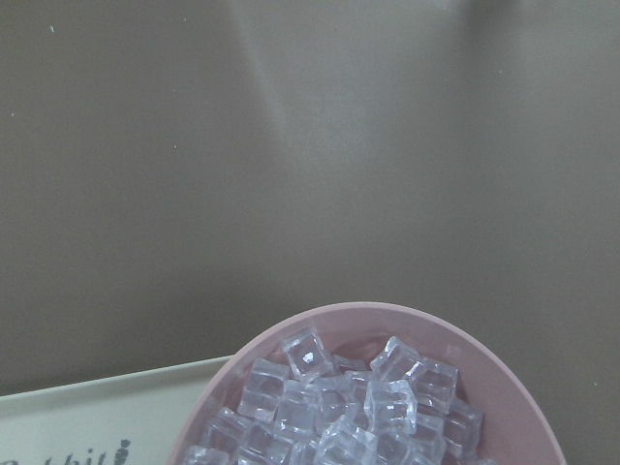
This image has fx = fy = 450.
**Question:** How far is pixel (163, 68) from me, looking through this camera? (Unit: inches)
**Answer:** 15.6in

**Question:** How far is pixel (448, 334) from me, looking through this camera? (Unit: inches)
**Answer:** 9.9in

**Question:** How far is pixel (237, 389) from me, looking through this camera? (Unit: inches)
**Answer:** 9.1in

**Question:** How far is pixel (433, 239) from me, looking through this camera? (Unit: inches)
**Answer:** 15.2in

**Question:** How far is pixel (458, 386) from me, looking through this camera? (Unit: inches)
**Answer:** 10.5in

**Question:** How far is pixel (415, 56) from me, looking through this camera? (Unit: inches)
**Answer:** 18.6in

